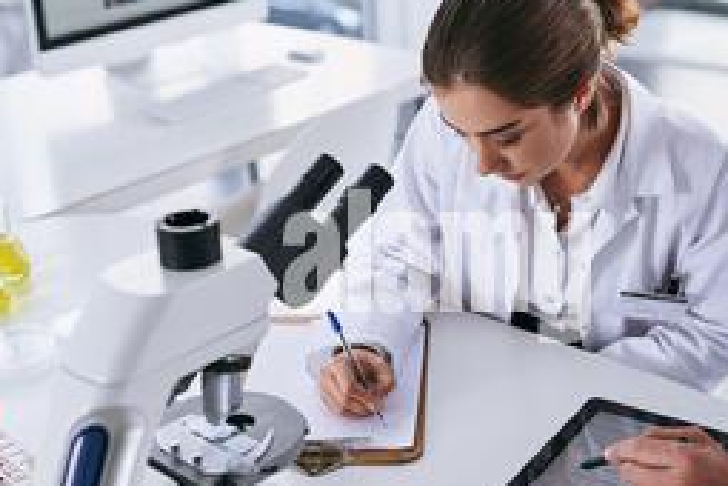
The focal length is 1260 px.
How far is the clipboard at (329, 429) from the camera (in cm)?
135.9
